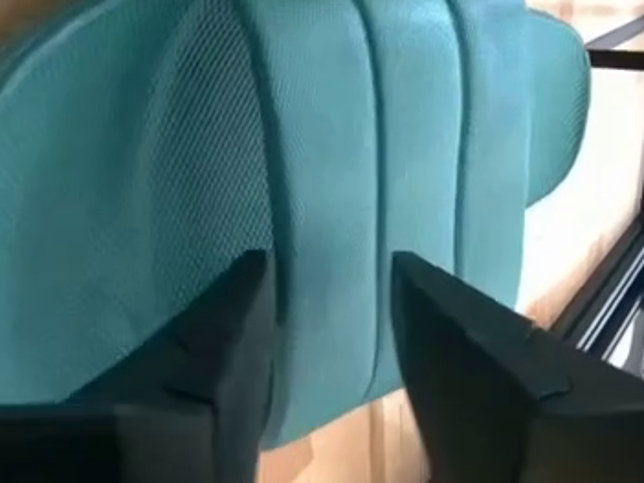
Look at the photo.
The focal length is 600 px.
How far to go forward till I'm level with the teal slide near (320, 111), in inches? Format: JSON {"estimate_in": 0.3}
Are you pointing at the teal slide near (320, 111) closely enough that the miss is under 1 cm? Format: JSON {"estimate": false}
